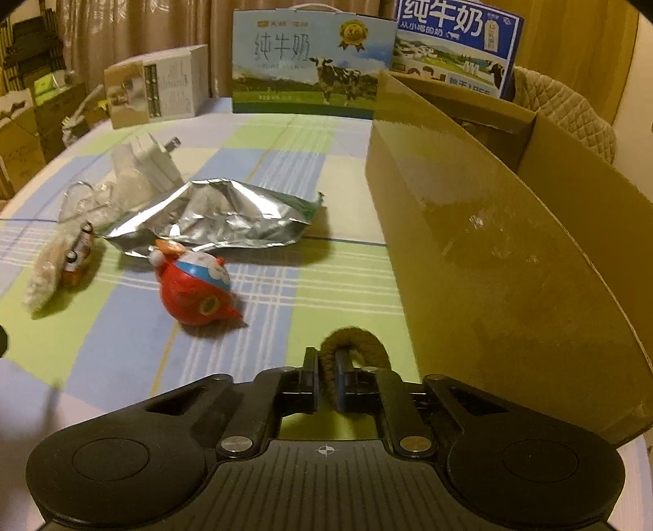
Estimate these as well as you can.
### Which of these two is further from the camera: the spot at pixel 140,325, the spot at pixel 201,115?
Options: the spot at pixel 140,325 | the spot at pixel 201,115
the spot at pixel 201,115

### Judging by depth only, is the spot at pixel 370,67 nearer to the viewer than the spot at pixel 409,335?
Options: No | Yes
No

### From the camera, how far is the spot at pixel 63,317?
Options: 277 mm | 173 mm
173 mm

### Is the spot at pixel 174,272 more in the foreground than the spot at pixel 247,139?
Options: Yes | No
Yes

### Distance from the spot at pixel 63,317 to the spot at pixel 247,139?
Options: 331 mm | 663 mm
331 mm

